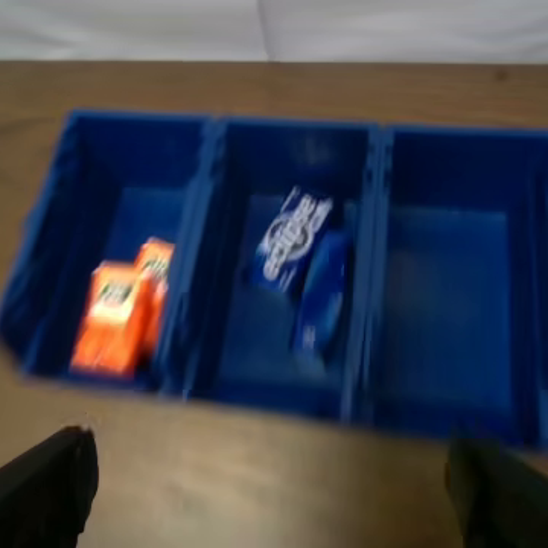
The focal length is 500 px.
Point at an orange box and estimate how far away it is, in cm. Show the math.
Position in the image: (108, 347)
Opposite edges: (103, 371), (129, 265)
Size in pixels = √((129 − 103)² + (371 − 265)²) = 109 px
Physical size ≈ 6.5 cm
Depth = focal length × physical size / size in pixels = 500 × 6.5 / 109 = 29.8 cm
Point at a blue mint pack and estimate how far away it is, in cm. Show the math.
Position in the image: (299, 227)
Opposite edges: (267, 287), (312, 196)
Size in pixels = √((312 − 267)² + (287 − 196)²) = 102 px
Physical size ≈ 6.9 cm
Depth = focal length × physical size / size in pixels = 500 × 6.9 / 102 = 33.8 cm
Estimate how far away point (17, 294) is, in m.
0.272
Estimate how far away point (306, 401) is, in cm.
29.5
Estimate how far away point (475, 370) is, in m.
0.305
